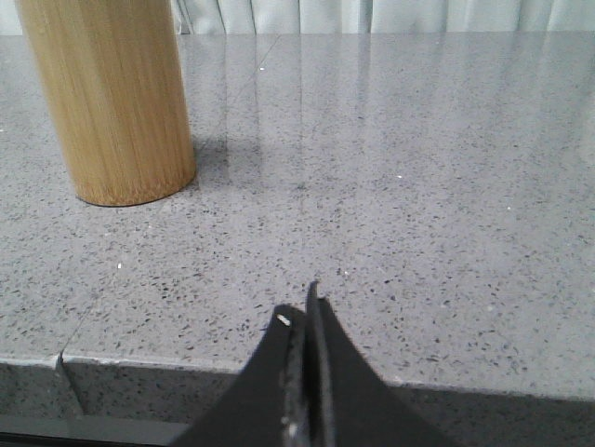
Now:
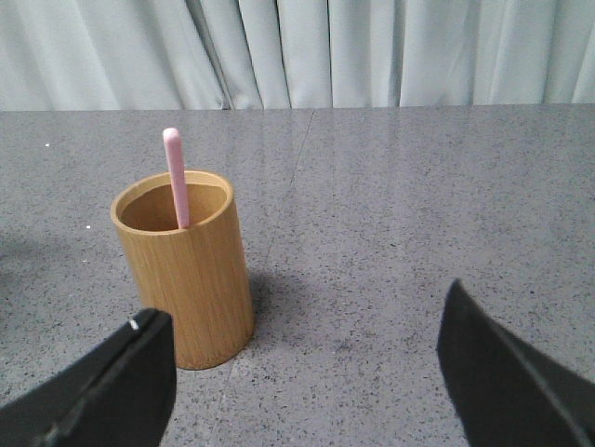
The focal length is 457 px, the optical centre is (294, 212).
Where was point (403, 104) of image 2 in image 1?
[374, 31]
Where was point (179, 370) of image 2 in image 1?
[97, 207]
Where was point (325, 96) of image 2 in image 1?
[292, 19]
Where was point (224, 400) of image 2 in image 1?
[150, 230]
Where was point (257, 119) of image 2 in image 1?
[218, 40]
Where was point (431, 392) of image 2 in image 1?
[402, 218]
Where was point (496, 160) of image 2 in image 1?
[472, 63]
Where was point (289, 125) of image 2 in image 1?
[252, 43]
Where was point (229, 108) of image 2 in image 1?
[188, 33]
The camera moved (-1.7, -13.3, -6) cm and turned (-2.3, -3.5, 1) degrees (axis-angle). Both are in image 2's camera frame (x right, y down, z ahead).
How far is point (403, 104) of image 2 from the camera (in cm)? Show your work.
Same point in image 1: (374, 31)
Lens distortion: small
Without the rotation = (374, 31) rotated by (2.3, 3.5, -1) degrees = (401, 5)
Disparity in y = 5 − 104 = -99 px
Pixels from centre = 5 − 212 = -207 px
Depth = (focal length × move down − pixels from centre × move ahead) ÷ disparity = (457 × (-13.3) − (-207) × (-6)) ÷ (-99) = (-6078.1 − 1242) ÷ (-99) = -7320.1 ÷ (-99) = 73.9 cm
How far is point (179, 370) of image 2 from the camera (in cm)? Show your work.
Same point in image 1: (97, 207)
Lens distortion: small
Without the rotation = (97, 207) rotated by (2.3, 3.5, -1) degrees = (129, 192)
Disparity in y = 192 − 370 = -178 px
Pixels from centre = 192 − 212 = -20 px
Depth = (focal length × move down − pixels from centre × move ahead) ÷ disparity = (457 × (-13.3) − (-20) × (-6)) ÷ (-178) = (-6078.1 − 120) ÷ (-178) = -6198.1 ÷ (-178) = 34.8 cm
